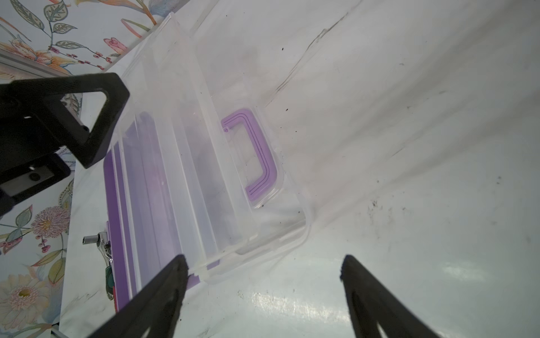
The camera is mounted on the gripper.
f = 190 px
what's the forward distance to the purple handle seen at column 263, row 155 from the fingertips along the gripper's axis Estimated 0.181 meters.
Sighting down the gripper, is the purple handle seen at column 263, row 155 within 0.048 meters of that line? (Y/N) Y
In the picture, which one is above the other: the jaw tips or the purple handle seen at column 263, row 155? The purple handle seen at column 263, row 155 appears above the jaw tips in the picture.
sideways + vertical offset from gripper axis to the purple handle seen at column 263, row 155 Shift 0.004 meters to the right and 0.028 meters down.
